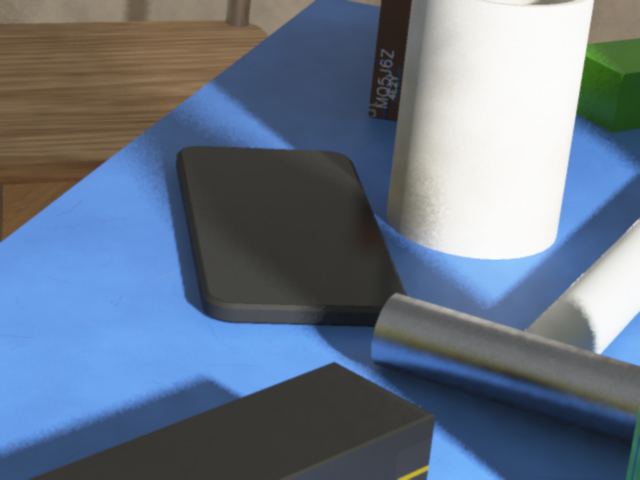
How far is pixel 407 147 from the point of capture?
796 mm

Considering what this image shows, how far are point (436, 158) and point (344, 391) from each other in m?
0.209

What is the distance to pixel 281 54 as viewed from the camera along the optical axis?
1.009m

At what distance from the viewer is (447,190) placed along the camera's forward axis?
0.786m

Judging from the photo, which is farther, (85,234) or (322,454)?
(85,234)

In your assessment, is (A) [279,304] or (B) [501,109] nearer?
(A) [279,304]

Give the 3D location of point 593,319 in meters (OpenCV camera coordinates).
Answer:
(0.097, 0.028, 0.698)

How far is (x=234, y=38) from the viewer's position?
232.7 centimetres

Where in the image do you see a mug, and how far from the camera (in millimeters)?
(486, 124), 772 millimeters

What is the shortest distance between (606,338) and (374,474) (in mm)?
160

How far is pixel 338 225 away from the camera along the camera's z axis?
2.592 ft

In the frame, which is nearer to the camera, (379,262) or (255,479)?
(255,479)

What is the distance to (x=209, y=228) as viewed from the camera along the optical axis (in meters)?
0.775

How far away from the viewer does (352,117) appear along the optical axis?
0.932 meters

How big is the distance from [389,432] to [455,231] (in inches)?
8.98

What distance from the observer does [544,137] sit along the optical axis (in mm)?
780

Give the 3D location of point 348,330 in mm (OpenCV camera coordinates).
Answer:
(10, 33, 722)

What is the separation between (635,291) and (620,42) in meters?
0.279
